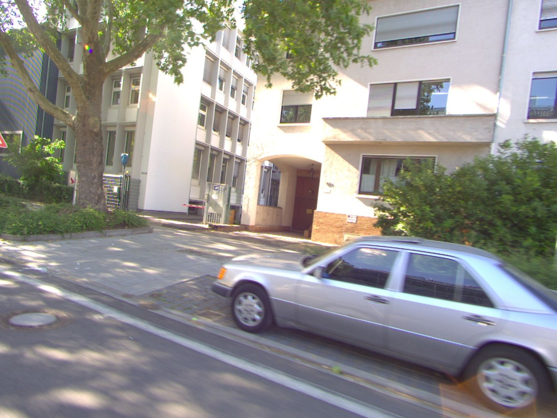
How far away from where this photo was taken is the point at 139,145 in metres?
21.9

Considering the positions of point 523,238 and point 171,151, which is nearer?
point 523,238

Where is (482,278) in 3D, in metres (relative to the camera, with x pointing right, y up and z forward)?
(2.04, -0.67, 3.52)

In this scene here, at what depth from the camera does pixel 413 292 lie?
3.71 m

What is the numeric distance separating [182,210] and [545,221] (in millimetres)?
21256

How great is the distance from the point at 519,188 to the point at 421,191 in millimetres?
2459

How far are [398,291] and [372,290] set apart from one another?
5.07 ft

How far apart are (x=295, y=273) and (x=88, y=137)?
9.57 m

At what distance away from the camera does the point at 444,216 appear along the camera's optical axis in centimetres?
1014

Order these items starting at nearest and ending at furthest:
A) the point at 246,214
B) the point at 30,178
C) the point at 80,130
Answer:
the point at 80,130 < the point at 246,214 < the point at 30,178

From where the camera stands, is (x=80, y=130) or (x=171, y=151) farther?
(x=171, y=151)

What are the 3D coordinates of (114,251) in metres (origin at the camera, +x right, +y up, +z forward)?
(-4.18, -1.04, 8.56)

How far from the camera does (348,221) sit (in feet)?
50.4

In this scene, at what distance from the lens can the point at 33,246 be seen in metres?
8.10

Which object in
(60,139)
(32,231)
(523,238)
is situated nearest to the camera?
(32,231)

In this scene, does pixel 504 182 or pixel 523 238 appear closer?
pixel 523 238

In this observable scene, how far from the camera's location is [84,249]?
27.6 ft

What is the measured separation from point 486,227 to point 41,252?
1152 centimetres

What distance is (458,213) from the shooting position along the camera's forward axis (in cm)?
1013

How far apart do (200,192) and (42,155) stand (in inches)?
430

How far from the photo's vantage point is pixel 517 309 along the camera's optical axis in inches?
132

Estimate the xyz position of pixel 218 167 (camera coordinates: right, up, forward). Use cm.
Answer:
(-510, 338, 2913)

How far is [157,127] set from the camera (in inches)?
877
